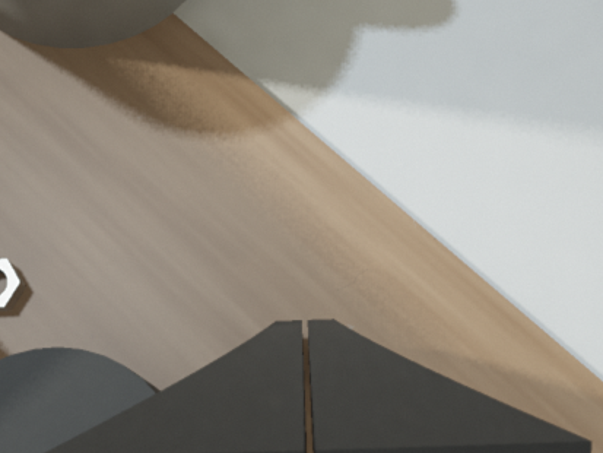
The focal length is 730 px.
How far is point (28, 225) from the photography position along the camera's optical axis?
0.155 metres

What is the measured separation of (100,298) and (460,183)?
0.272ft

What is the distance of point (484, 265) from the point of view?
6.27 inches

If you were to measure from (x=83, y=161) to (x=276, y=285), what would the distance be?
0.051 m

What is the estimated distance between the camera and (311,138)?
165 mm

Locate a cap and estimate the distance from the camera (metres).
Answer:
(3, 436), 0.112 metres

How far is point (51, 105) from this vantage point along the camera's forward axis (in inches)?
6.43

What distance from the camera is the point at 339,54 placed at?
0.173 m

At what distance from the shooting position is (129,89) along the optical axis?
0.543 ft

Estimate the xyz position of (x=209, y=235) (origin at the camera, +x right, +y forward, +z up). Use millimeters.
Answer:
(-20, 156, -2)

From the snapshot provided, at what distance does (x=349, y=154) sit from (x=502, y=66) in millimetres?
44

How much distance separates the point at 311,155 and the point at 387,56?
32 millimetres

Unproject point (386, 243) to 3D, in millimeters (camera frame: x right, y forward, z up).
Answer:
(18, 158, -4)

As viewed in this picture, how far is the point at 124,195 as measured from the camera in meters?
0.158

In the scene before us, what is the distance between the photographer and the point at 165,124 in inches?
6.44
